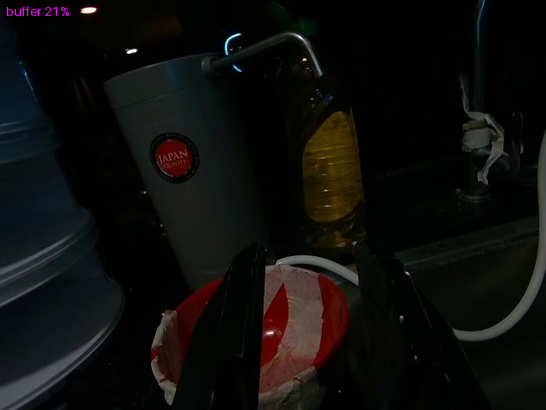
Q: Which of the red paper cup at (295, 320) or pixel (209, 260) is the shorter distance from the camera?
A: The red paper cup at (295, 320)
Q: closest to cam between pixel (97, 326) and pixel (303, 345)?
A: Pixel (303, 345)
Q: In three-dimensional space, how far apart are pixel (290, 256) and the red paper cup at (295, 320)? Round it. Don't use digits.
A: Six inches
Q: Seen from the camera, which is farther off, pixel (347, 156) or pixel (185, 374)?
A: Pixel (347, 156)
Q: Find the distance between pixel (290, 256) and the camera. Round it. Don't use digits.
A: Sixteen inches
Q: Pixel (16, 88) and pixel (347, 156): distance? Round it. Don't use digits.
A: Fourteen inches
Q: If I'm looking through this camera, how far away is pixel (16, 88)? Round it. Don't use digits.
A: Fourteen inches
